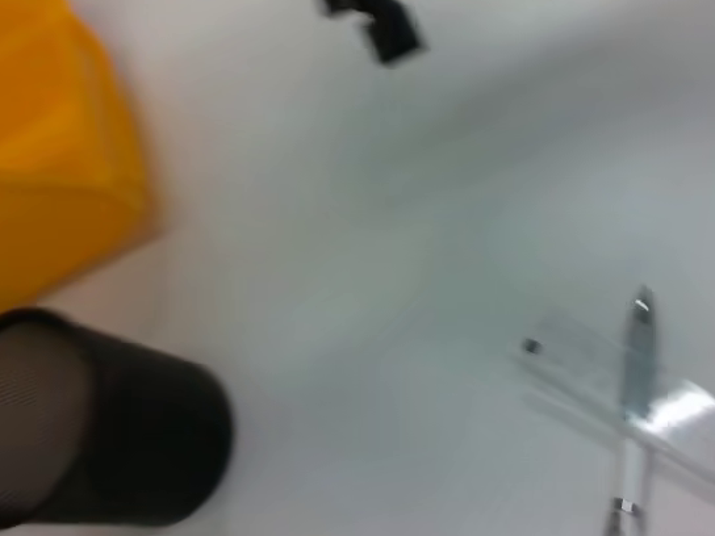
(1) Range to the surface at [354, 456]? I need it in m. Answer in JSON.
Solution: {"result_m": 0.372}
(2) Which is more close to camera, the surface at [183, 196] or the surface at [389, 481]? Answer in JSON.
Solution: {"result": "surface at [389, 481]"}
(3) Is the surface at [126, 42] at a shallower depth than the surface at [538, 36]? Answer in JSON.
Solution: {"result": false}
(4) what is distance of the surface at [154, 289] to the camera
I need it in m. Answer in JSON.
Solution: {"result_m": 0.449}
